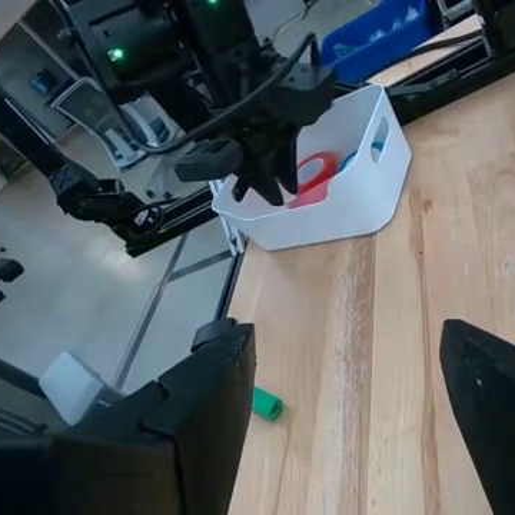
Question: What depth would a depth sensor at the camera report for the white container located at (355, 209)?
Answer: ~435 mm

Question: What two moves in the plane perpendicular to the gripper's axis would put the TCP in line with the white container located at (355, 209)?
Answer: Right by 39 mm, down by 52 mm

